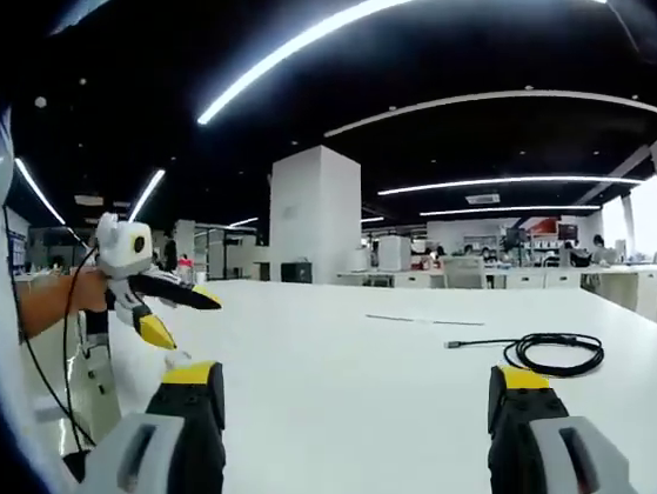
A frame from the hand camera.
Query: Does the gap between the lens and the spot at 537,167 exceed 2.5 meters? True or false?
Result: True.
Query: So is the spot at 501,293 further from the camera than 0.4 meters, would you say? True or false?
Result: True.
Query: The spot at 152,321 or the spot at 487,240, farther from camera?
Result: The spot at 487,240.
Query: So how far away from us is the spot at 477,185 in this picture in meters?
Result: Approx. 4.57 meters.
